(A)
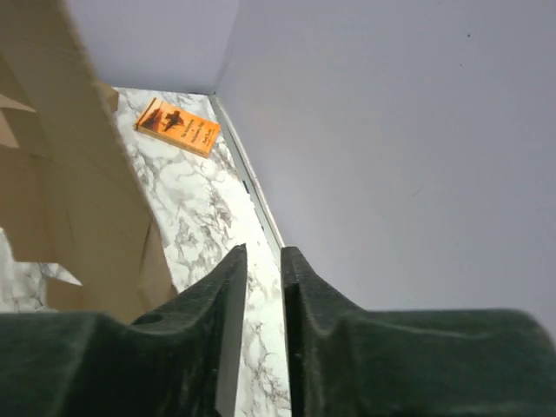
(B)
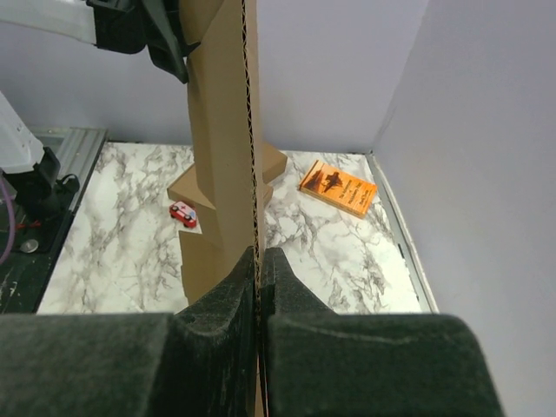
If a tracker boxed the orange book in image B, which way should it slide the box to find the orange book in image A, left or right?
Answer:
Left.
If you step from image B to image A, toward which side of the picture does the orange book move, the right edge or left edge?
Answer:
Left edge.
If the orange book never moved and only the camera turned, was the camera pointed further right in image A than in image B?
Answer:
Yes.
